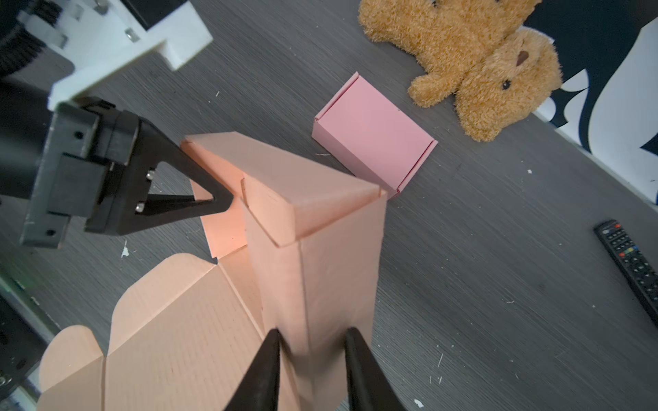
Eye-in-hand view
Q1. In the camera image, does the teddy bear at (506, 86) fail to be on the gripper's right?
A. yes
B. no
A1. B

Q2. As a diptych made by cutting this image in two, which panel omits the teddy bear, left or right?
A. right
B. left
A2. B

